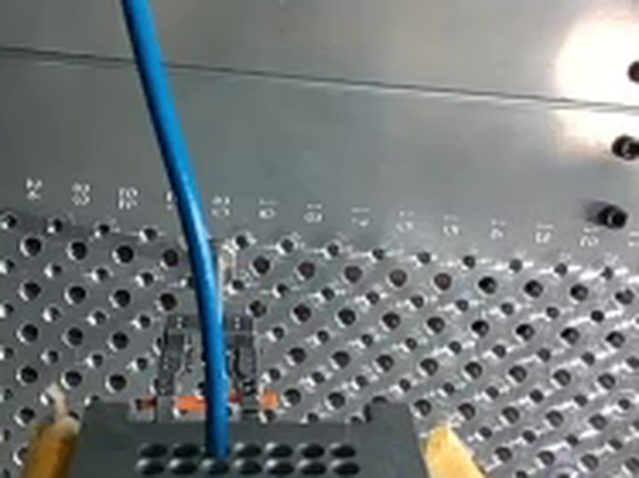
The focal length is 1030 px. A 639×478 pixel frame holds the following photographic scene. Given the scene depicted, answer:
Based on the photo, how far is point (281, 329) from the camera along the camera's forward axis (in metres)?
0.460

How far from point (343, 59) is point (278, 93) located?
0.097 feet

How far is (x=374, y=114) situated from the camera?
1.432 ft

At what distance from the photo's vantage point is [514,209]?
45.2 centimetres

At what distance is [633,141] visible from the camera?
1.460 feet

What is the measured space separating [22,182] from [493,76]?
0.201m

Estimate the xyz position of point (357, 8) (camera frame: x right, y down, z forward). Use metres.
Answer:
(0.015, -0.092, 0.426)

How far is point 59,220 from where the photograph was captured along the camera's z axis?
0.437 metres

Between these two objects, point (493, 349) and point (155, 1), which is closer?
point (155, 1)

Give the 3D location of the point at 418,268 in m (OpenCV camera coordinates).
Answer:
(0.043, 0.013, 0.454)

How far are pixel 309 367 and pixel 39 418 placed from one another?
0.410 feet

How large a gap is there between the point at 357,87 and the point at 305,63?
24 millimetres

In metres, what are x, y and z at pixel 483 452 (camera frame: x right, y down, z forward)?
(0.076, 0.099, 0.479)

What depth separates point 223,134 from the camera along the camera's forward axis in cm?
43.3

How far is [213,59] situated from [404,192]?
9.8 centimetres

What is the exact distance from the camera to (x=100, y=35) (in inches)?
16.48

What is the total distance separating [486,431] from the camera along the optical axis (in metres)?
0.480

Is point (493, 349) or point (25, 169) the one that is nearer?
point (25, 169)

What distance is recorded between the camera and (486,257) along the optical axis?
1.496 ft

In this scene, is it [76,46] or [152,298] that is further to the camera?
[152,298]

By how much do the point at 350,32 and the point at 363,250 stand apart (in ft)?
0.301
